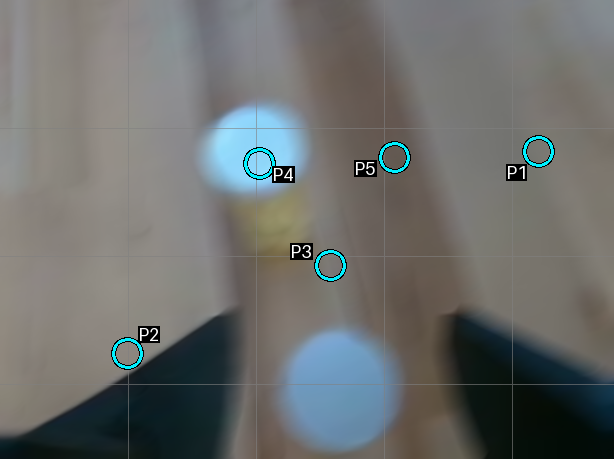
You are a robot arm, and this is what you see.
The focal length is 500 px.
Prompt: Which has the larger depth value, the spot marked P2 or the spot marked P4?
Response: the spot marked P2

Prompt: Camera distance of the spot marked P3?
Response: 186 mm

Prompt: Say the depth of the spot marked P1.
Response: 199 mm

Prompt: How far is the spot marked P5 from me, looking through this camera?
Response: 201 mm

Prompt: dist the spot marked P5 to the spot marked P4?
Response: 83 mm

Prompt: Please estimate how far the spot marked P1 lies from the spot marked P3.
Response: 95 mm

